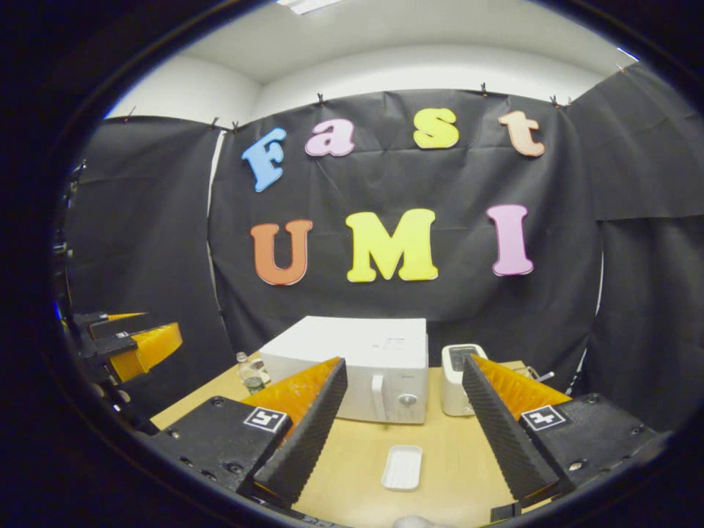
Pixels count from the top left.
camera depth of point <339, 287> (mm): 966
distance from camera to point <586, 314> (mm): 614
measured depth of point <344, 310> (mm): 961
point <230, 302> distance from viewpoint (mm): 1120
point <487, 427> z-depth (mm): 72
